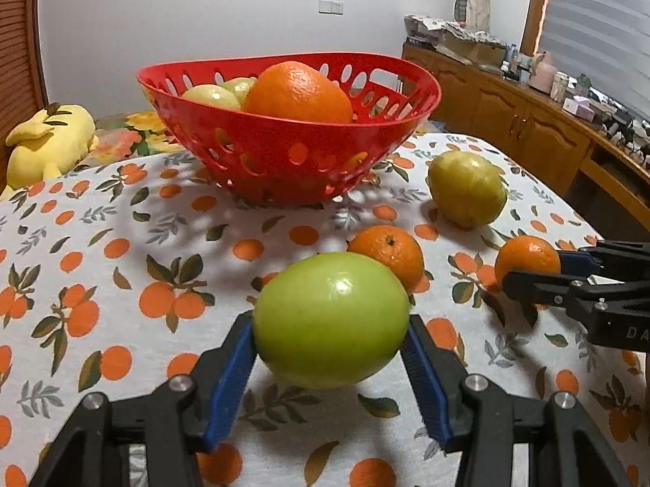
Q1. What's the depth to the green apple, in cm?
A1. 9.2 centimeters.

Q2. distance camera the held orange
Report lengths in cm.
A2. 16.8 centimeters.

Q3. gripper aperture needed for the green apple, in cm?
A3. 5.6 centimeters.

Q4. How far does the orange-print tablecloth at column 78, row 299 lie from the point of view of this shot, in cm?
A4. 15.2 centimeters.

